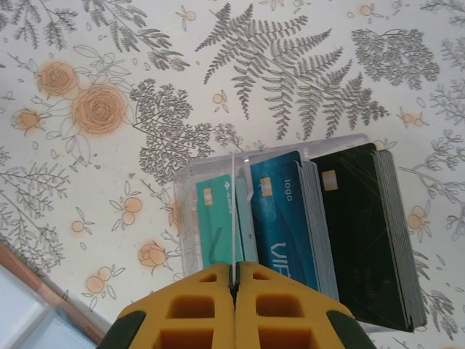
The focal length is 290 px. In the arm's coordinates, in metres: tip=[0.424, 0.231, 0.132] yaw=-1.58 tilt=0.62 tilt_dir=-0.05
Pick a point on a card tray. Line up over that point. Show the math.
Card tray: at (187, 211)
Going straight down, the gripper lands at: (231, 254)
Gap right in the picture ≈ -0.032 m
Gap up in the picture ≈ 0.026 m
Picture right, in the arm's axes = (cos(yaw), sin(yaw)) = (cos(-1.58), sin(-1.58)) = (-0.009, -1.000)
Picture up, in the arm's axes = (-sin(yaw), cos(yaw)) = (1.000, -0.009)
Move = gap right * picture right + gap up * picture up = -0.032 * (-0.009, -1.000) + 0.026 * (1.000, -0.009) = (0.026, 0.032) m
Target = tip + move = (0.424, 0.231) + (0.026, 0.032) = (0.450, 0.263) m
Distance to move = sqrt(0.026^2 + 0.032^2) = 0.041 m
Lined up to begin with (within 0.02 m)? 0.041 >= 0.02, so no
